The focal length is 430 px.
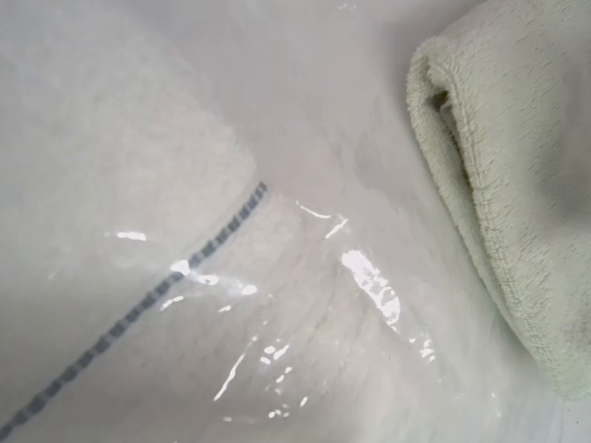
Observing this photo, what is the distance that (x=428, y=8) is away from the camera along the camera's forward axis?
0.626ft

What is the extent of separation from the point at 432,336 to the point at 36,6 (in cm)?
16.0

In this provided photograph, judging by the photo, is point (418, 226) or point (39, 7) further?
point (418, 226)

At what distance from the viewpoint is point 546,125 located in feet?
0.608

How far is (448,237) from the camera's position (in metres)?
0.184

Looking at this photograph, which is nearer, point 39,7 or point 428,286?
point 39,7

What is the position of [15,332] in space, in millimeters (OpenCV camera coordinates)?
(-49, 19, 75)

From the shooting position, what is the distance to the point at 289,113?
14.2cm

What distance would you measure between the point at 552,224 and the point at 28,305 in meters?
0.196

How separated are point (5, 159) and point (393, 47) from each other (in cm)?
14.5

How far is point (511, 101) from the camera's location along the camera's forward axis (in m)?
0.171

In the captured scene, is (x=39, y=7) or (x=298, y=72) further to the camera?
(x=298, y=72)

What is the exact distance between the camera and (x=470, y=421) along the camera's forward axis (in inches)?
7.28

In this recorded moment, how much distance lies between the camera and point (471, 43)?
0.160 m

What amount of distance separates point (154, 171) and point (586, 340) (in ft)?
0.691

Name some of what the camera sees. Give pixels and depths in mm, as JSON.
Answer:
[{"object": "white towel", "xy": [73, 175], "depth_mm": 80}]

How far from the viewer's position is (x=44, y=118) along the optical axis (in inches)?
3.11

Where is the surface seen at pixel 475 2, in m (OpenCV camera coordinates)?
(0.088, -0.099, 0.212)
